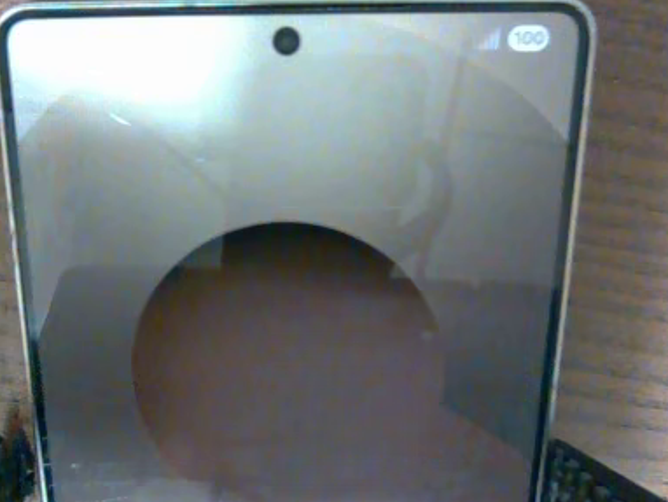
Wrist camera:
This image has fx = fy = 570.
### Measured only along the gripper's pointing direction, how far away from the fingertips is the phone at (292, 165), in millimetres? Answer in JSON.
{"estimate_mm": 9}

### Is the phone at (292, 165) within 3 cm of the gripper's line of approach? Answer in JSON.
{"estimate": false}

